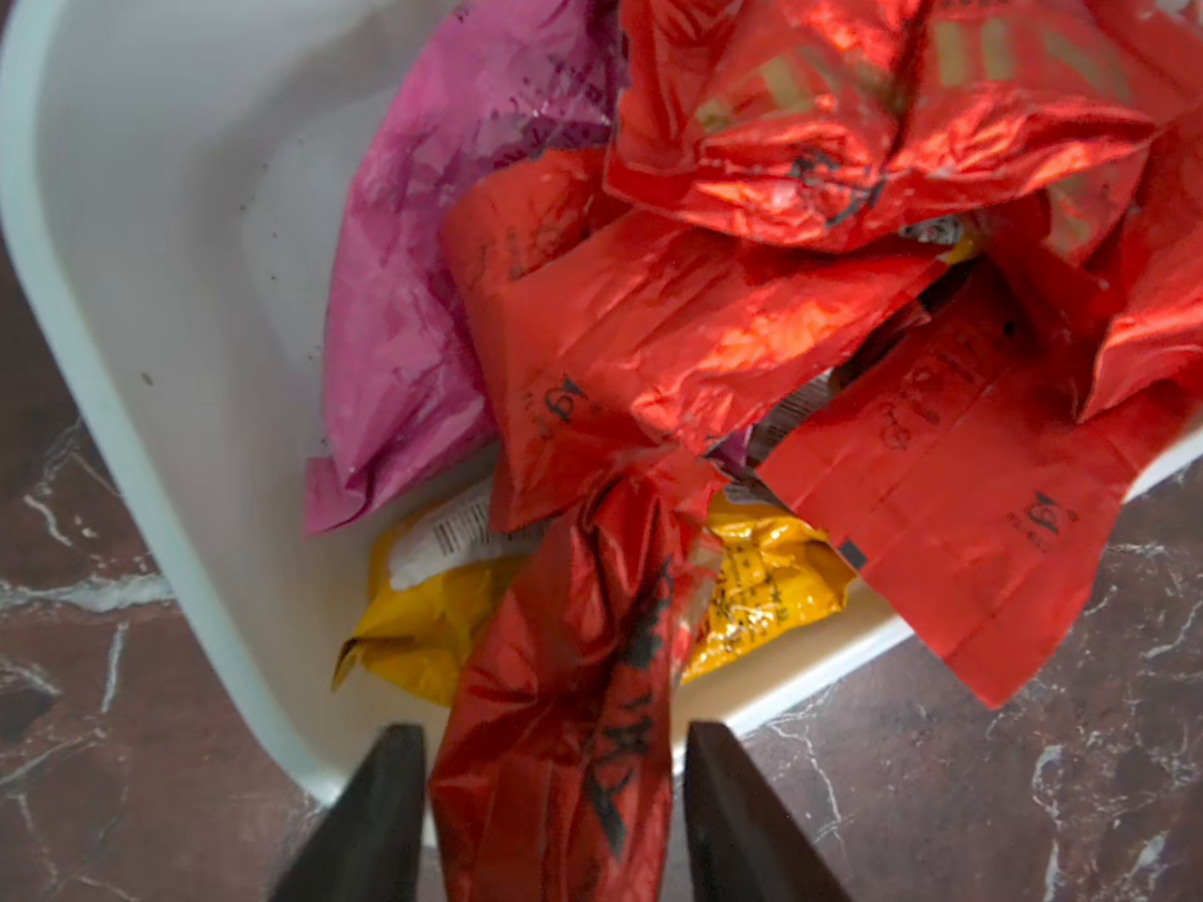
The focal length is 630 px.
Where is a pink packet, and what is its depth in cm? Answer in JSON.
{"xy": [426, 241], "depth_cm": 12.1}
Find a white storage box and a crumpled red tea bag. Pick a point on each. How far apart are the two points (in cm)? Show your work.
White storage box: pixel (113, 155), depth ≈ 10.4 cm
Crumpled red tea bag: pixel (559, 641), depth ≈ 8.9 cm
Gap in the image plane ≈ 10.2 cm
Depth gap = 10.4 - 8.9 = 1.5 cm
Distance = √(gap in the image plane² + depth gap²) = √(10.2² + 1.5²) = 10.3 cm
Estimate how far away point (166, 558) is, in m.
0.098
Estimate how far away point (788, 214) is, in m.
0.095
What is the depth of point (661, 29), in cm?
9.6
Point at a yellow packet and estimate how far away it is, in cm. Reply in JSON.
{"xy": [763, 591], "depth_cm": 12.1}
